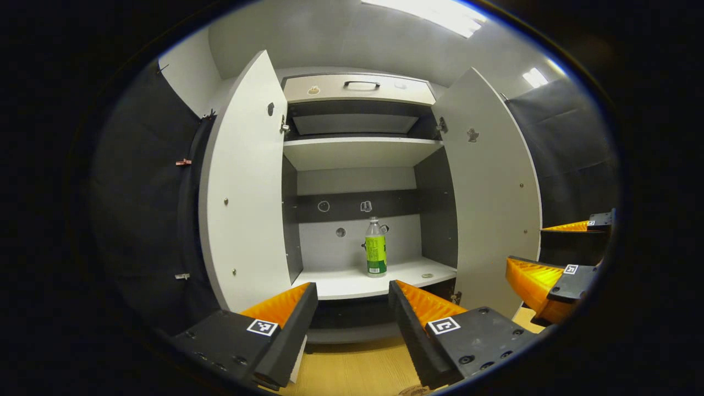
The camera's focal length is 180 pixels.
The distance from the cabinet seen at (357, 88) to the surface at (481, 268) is 27in.
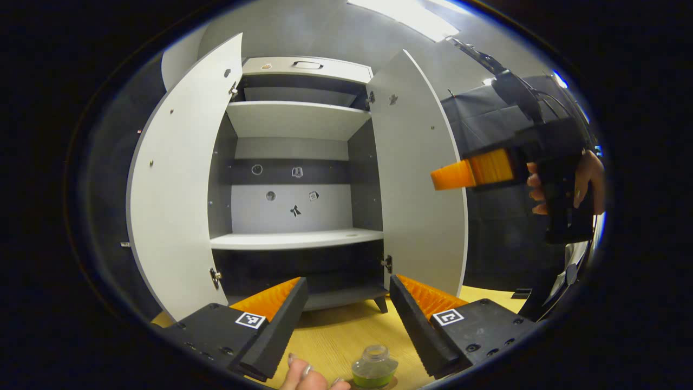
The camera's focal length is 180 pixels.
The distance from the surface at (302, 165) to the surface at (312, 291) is 21in.
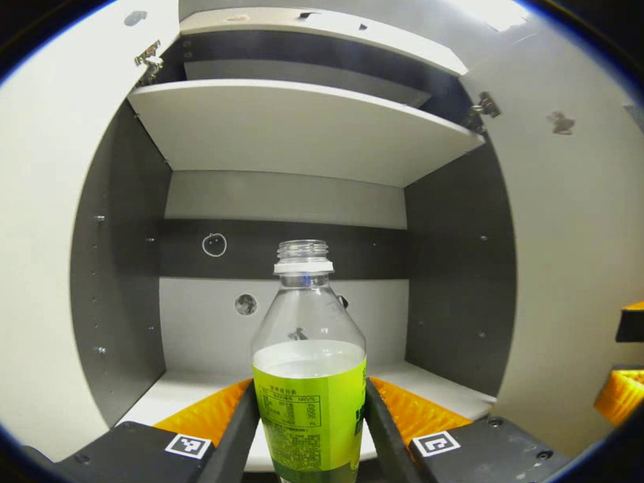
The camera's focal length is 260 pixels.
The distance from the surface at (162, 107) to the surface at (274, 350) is 13in.
